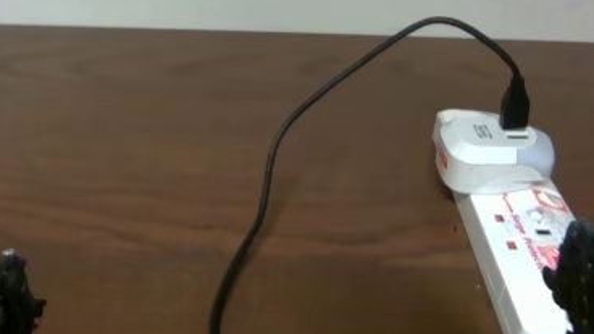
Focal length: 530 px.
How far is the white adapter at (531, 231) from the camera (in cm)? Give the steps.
Real size ≈ 6.2 cm
Endpoints: (473, 249), (572, 219)
Size in pixels = √((572 − 473)² + (249 − 219)²) = 103 px
Depth = focal length × real size / size in pixels = 530 × 6.2 / 103 = 31.9 cm
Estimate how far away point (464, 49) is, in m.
0.577
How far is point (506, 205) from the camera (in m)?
0.317
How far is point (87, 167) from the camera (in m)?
0.398
